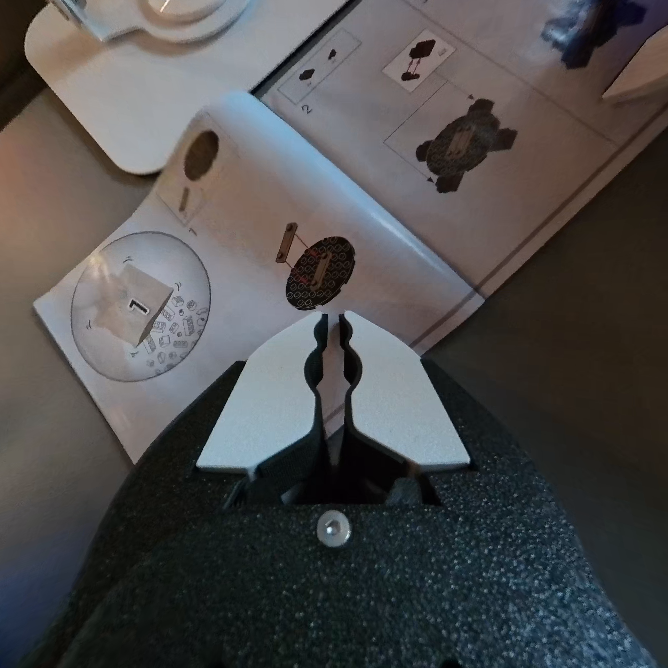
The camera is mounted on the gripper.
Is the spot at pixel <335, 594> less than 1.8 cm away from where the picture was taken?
No
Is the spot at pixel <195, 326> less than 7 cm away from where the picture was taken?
No
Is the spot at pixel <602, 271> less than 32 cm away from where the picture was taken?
Yes
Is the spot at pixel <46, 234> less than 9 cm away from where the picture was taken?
No
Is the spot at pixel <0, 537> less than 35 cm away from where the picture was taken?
Yes
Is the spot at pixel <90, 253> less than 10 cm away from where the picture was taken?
No
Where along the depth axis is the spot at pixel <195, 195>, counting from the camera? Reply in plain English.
The spot at pixel <195, 195> sits about 16.2 cm away.
